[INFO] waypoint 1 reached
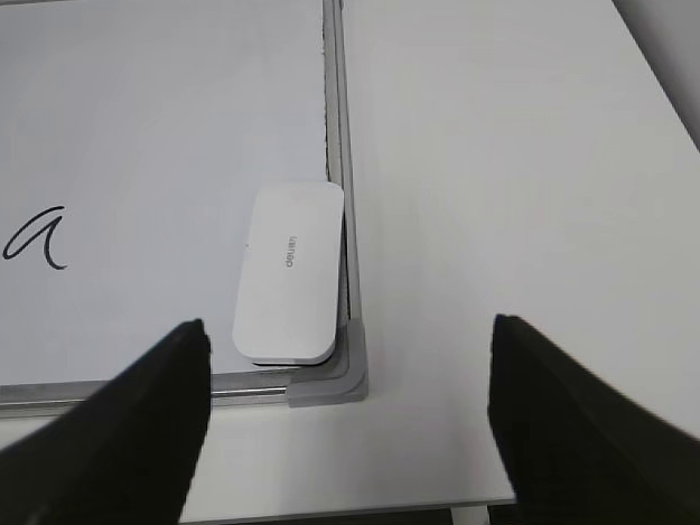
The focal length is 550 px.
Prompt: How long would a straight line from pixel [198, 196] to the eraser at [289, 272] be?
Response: 5.1 in

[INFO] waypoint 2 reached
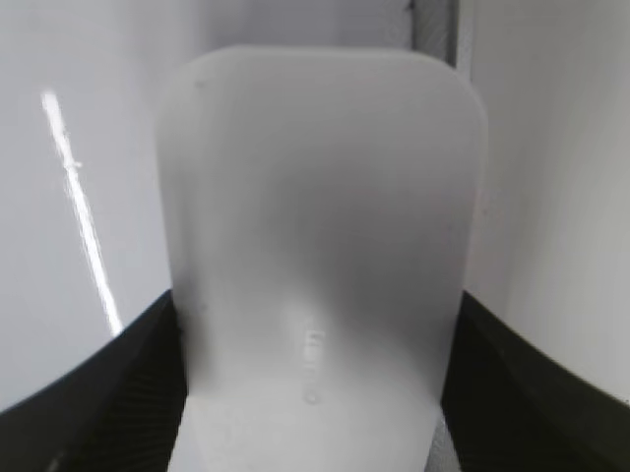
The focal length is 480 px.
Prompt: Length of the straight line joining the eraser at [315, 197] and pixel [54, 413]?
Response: 2.2 in

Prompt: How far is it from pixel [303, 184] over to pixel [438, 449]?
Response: 7.1 in

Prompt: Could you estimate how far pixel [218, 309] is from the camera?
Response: 4.1 in

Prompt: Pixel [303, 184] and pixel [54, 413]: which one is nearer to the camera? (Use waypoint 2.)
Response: Pixel [54, 413]

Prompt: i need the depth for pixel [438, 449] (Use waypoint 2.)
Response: 8.7 in

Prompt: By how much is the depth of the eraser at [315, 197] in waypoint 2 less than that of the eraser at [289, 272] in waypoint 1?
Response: 9.9 in

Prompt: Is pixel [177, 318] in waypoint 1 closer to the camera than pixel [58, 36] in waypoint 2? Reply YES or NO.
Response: NO

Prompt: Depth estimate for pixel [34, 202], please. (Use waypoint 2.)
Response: 7.4 in

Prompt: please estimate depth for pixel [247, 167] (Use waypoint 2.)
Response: 3.7 in

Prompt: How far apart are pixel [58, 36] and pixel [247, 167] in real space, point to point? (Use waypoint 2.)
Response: 4.5 in

